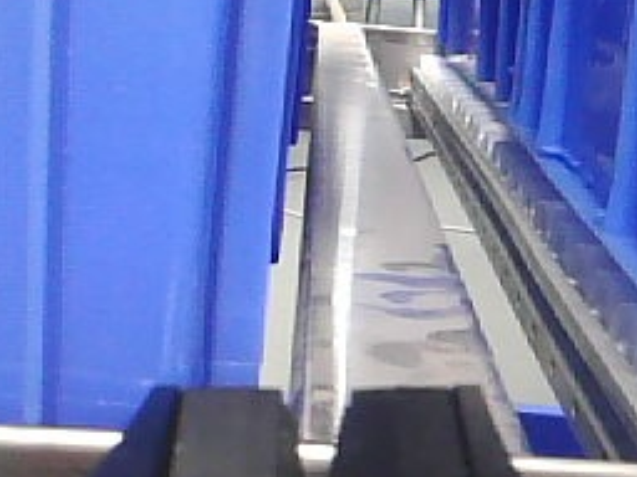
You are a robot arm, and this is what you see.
Input: Estimate the camera's range to pixel (113, 115).
(1) 72.5 cm (2) 32.3 cm (3) 48.4 cm (4) 21.6 cm
Output: 4
Input: Estimate depth: pixel (65, 416).
(1) 16.2 cm (2) 32.8 cm (3) 23.0 cm
Output: 3
Input: How far does the camera sit from pixel (187, 426)?
(1) 17.5 cm (2) 10.4 cm (3) 6.2 cm (4) 3.7 cm
Output: 2
Input: Which object has the greater depth, pixel (265, 8) or pixel (449, 354)?
(1) pixel (265, 8) (2) pixel (449, 354)
Output: 2
Input: So how far away from us is pixel (145, 351) in this picture?
(1) 22.9 cm (2) 14.5 cm
Output: 1
Input: Along the viewing direction, how far away is pixel (267, 465)?
(1) 9.8 cm (2) 5.6 cm
Output: 1
